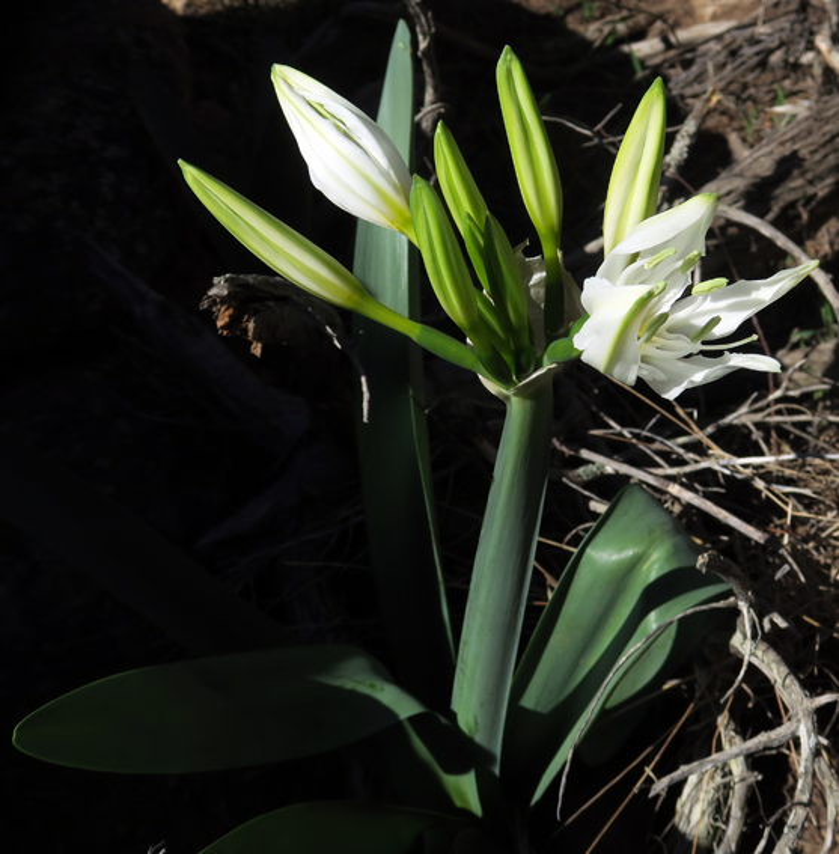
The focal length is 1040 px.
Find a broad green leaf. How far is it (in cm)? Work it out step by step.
Location: (401, 437)
Endpoints: (401, 21), (419, 696)
Apparent size = sqrt((419 - 401)**2 + (696 - 21)**2) = 675 px
Physical size ~ 38.1 cm
Depth = focal length * physical size / apparent size = 1040 * 38.1 / 675 = 58.7 cm
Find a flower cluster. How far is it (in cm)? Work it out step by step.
Location: (512, 283)
Endpoints: (183, 166), (774, 360)
Apparent size = sqrt((774 - 183)**2 + (360 - 166)**2) = 622 px
Physical size ~ 24.8 cm
Depth = focal length * physical size / apparent size = 1040 * 24.8 / 622 = 41.5 cm
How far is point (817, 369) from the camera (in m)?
0.799
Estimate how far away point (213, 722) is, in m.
0.466
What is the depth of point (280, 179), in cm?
77.8
